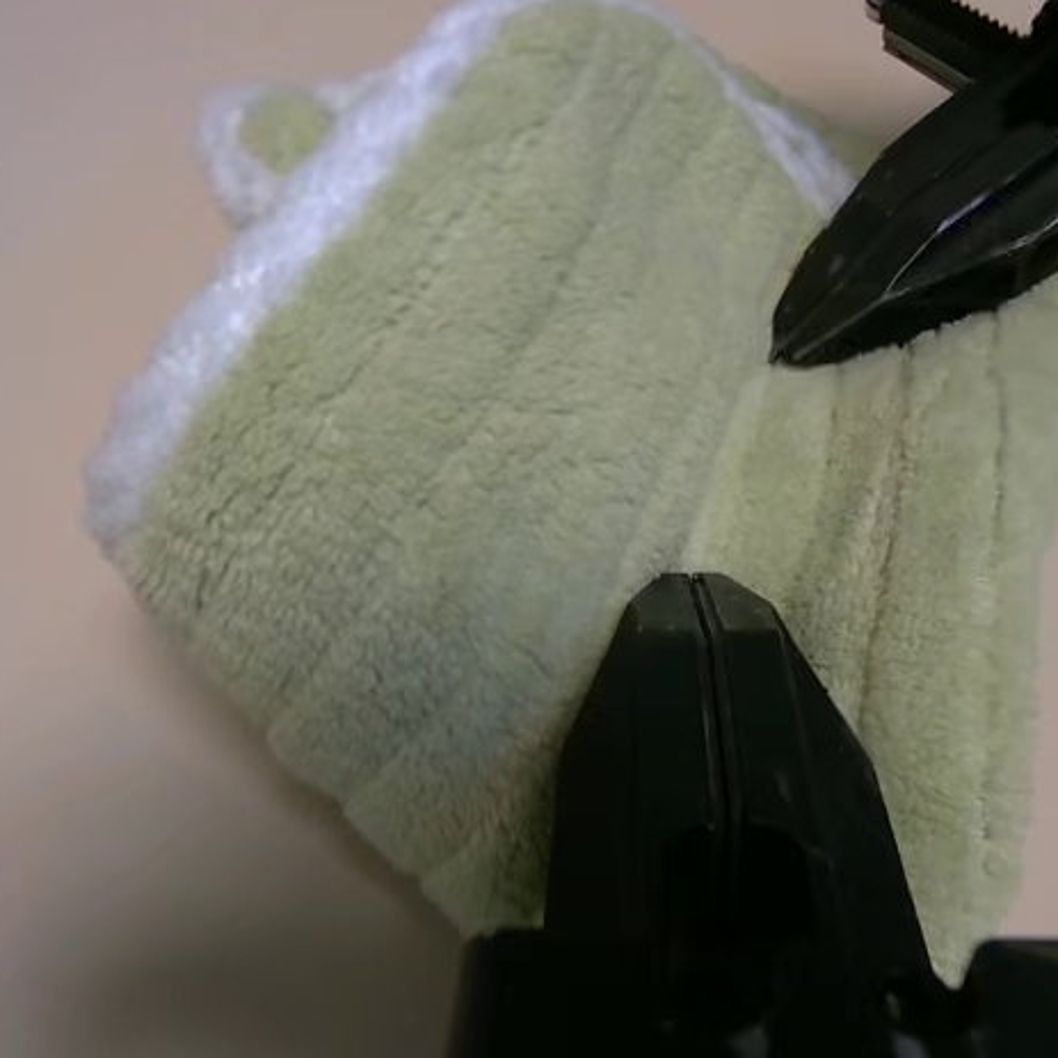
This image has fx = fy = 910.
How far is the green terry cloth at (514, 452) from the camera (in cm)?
12.8
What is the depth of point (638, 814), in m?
0.08
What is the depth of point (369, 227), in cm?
12.2
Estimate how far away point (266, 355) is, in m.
0.11
